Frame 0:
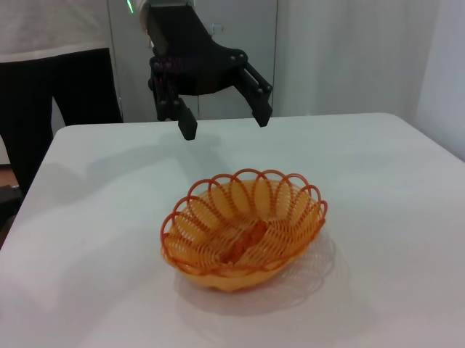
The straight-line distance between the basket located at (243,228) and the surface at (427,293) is 196 mm.
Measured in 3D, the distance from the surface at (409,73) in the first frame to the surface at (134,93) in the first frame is 965 mm.
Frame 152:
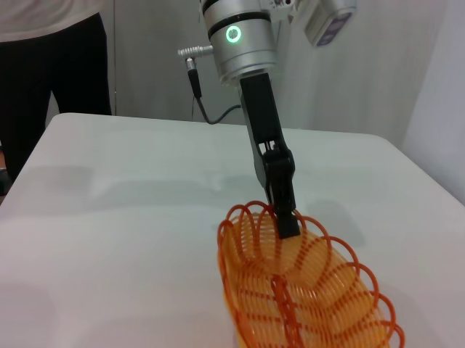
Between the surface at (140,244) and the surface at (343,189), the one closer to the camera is the surface at (140,244).
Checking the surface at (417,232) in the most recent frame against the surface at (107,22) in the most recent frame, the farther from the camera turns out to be the surface at (107,22) in the most recent frame.
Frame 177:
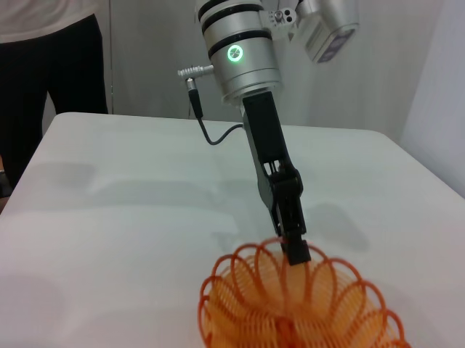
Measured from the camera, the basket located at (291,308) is 371 mm away.
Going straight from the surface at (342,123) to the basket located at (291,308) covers 787 mm.
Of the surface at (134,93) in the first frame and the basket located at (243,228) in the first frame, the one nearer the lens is the basket located at (243,228) in the first frame.
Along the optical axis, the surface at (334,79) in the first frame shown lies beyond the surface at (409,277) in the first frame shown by 680 mm.
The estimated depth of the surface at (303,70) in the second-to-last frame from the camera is 1308 mm.
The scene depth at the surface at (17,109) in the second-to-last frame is 1053 mm.
